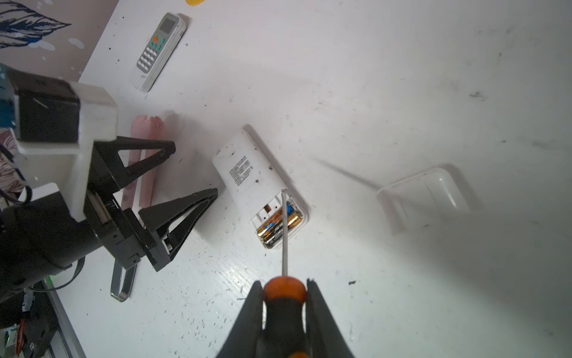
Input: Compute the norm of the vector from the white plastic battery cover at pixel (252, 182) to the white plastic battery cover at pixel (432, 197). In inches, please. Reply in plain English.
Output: From the white plastic battery cover at pixel (252, 182) to the white plastic battery cover at pixel (432, 197) it is 6.3 inches.
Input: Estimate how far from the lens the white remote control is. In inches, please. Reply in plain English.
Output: The white remote control lies at roughly 13.2 inches from the camera.
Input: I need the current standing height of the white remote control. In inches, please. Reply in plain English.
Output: The white remote control stands 0.7 inches high.
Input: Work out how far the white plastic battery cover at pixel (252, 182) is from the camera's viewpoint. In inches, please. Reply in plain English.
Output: Relative to the camera, the white plastic battery cover at pixel (252, 182) sits at a depth of 8.3 inches.
